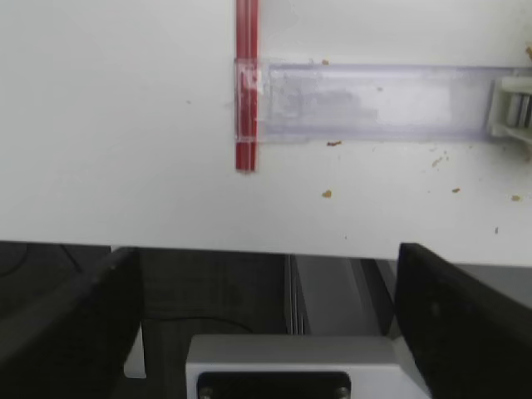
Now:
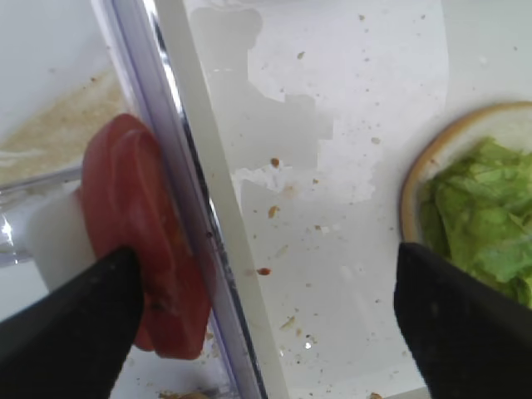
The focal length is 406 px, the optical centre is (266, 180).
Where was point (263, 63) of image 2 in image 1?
out of view
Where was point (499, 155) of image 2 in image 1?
out of view
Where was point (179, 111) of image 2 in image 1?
out of view
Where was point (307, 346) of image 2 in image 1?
out of view
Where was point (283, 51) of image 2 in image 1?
out of view
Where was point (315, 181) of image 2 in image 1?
out of view
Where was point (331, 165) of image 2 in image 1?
out of view
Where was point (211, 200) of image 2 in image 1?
out of view
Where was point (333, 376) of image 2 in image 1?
out of view
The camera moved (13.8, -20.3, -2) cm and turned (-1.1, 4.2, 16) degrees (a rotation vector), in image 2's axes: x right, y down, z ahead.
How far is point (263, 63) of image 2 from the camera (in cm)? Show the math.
Same point in image 1: out of view, so can't triangulate
Depth by eye ≈ 16.3 cm
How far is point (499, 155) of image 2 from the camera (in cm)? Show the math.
Same point in image 1: out of view, so can't triangulate
Depth by eye ≈ 16.0 cm
